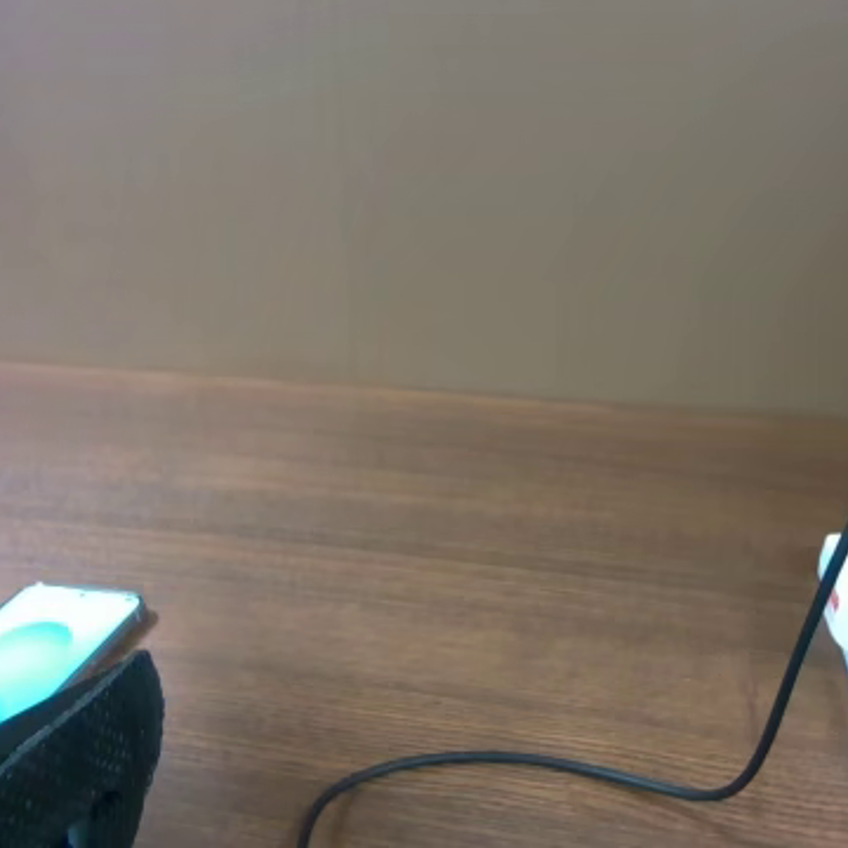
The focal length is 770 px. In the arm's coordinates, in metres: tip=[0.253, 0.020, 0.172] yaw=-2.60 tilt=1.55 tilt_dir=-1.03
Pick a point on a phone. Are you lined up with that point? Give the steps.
Phone: pixel (55, 627)
Going straight down, the gripper lands: below the picture
Error right in the picture ≈ -0.224 m
Error up in the picture ≈ 0.214 m
Picture right, in the arm's axes = (cos(yaw), sin(yaw)) = (cos(-2.60), sin(-2.60)) = (-0.857, -0.516)
Picture up, in the arm's axes = (-sin(yaw), cos(yaw)) = (0.516, -0.857)
Move = error right * picture right + error up * picture up = -0.224 * (-0.857, -0.516) + 0.214 * (0.516, -0.857) = (0.302, -0.068) m
Target = tip + move = (0.253, 0.020) + (0.302, -0.068) = (0.555, -0.048) m
Distance to move = sqrt(0.302^2 + (-0.068)^2) = 0.310 m
Lined up (within 0.02 m)? 0.310 >= 0.02, so no
